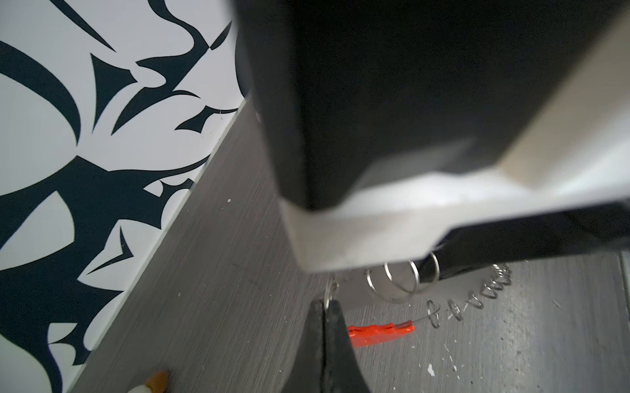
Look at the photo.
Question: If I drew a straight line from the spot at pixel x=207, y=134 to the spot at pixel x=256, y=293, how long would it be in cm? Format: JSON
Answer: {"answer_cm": 38.8}

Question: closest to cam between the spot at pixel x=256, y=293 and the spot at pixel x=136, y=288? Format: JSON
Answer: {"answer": "spot at pixel x=256, y=293"}

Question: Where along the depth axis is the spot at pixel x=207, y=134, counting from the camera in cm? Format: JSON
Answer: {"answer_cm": 55.0}

